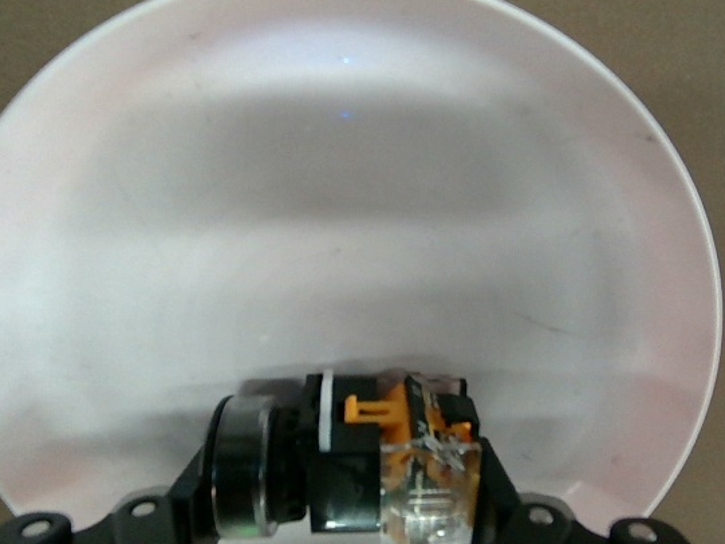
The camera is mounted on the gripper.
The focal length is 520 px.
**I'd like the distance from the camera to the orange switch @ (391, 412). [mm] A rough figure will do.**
126

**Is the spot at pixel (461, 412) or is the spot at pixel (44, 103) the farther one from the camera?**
spot at pixel (461, 412)

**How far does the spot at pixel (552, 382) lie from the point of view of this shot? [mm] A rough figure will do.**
144

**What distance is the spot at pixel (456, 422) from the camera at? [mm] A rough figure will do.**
126

